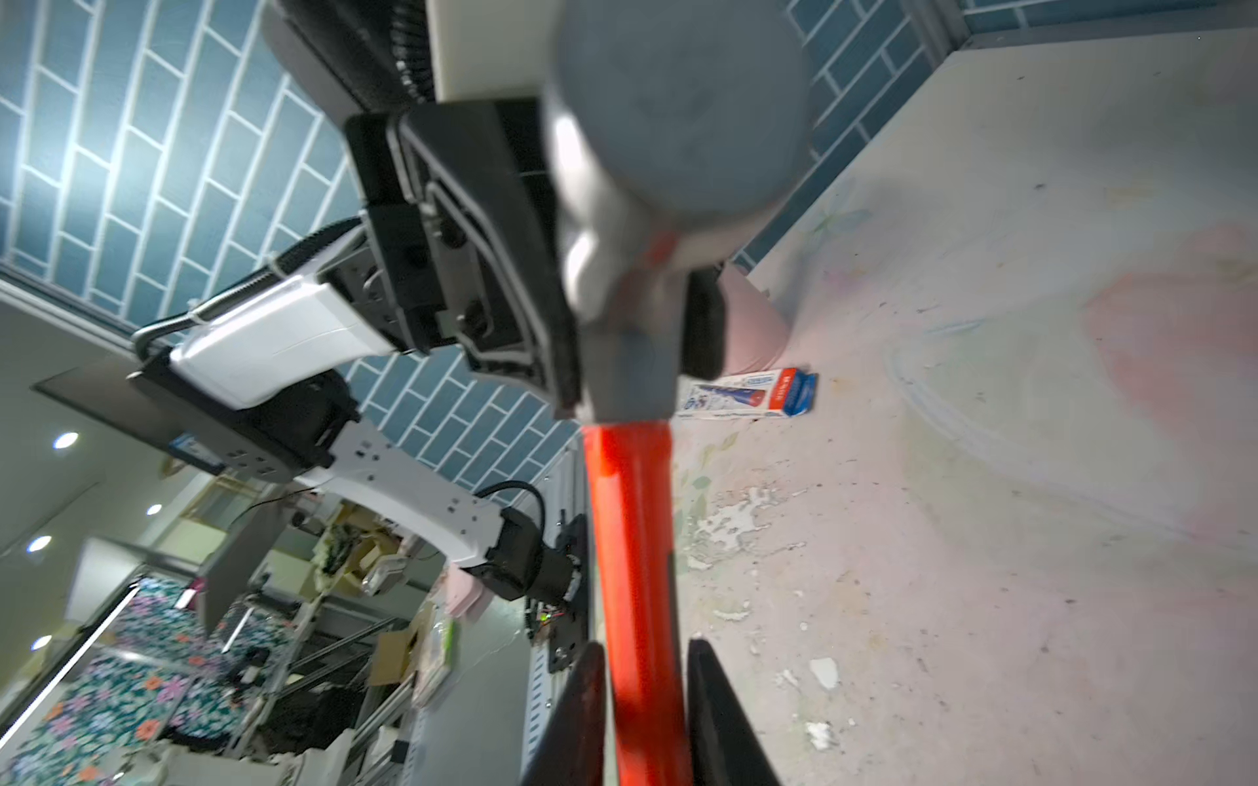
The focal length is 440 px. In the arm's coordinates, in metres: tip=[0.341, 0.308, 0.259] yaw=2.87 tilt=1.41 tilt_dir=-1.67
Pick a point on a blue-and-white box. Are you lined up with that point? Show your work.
Blue-and-white box: at (749, 395)
Spot straight below the gripper: below the picture
Offset right in the picture ≈ -0.064 m
Offset up in the picture ≈ 0.345 m
Picture right, in the arm's axes = (cos(yaw), sin(yaw)) = (cos(2.87), sin(2.87)) = (-0.963, 0.268)
Picture up, in the arm's axes = (-sin(yaw), cos(yaw)) = (-0.268, -0.963)
Move = offset right × picture right + offset up × picture up = -0.064 × (-0.963, 0.268) + 0.345 × (-0.268, -0.963) = (-0.031, -0.349) m
New position = tip + move = (0.341, 0.308) + (-0.031, -0.349) = (0.310, -0.041) m
Distance to move = √((-0.031)² + (-0.349)²) = 0.350 m
Lined up (within 0.02 m)? 0.350 ≥ 0.02, so no
